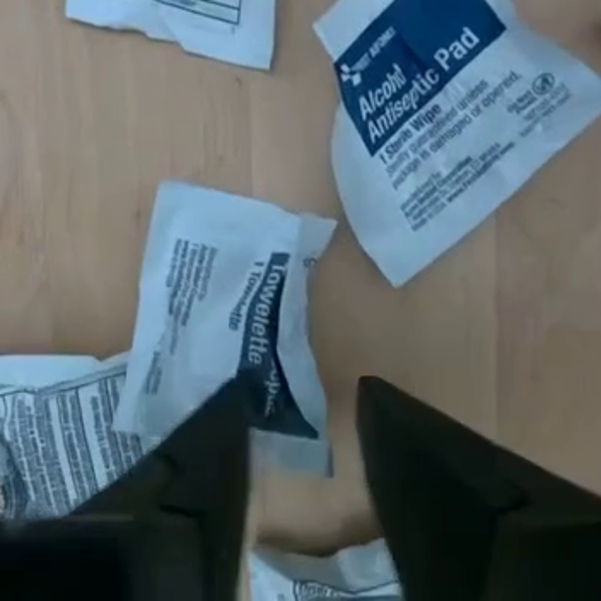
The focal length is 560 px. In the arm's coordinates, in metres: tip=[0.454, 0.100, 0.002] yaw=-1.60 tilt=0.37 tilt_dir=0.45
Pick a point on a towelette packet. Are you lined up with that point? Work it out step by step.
Towelette packet: at (227, 320)
Where the gripper would land: (298, 395)
Gap right in the picture ≈ -0.013 m
Gap up in the picture ≈ 0.016 m
Picture right, in the arm's axes = (cos(yaw), sin(yaw)) = (cos(-1.60), sin(-1.60)) = (-0.029, -1.000)
Picture up, in the arm's axes = (-sin(yaw), cos(yaw)) = (1.000, -0.029)
Move = gap right × picture right + gap up × picture up = -0.013 × (-0.029, -1.000) + 0.016 × (1.000, -0.029) = (0.016, 0.013) m
Target = tip + move = (0.454, 0.100) + (0.016, 0.013) = (0.470, 0.113) m
Length of the move = √(0.016² + 0.013²) = 0.021 m
Lined up (within 0.02 m)? 0.021 ≥ 0.02, so no
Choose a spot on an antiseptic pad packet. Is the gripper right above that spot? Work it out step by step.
Antiseptic pad packet: at (446, 113)
Where the gripper would land: (298, 395)
Gap right in the picture ≈ 0.027 m
Gap up in the picture ≈ 0.053 m
Picture right, in the arm's axes = (cos(yaw), sin(yaw)) = (cos(-1.60), sin(-1.60)) = (-0.029, -1.000)
Picture up, in the arm's axes = (-sin(yaw), cos(yaw)) = (1.000, -0.029)
Move = gap right × picture right + gap up × picture up = 0.027 × (-0.029, -1.000) + 0.053 × (1.000, -0.029) = (0.052, -0.029) m
Target = tip + move = (0.454, 0.100) + (0.052, -0.029) = (0.506, 0.071) m
Length of the move = √(0.052² + (-0.029)²) = 0.060 m
Lined up (within 0.02 m)? 0.060 ≥ 0.02, so no
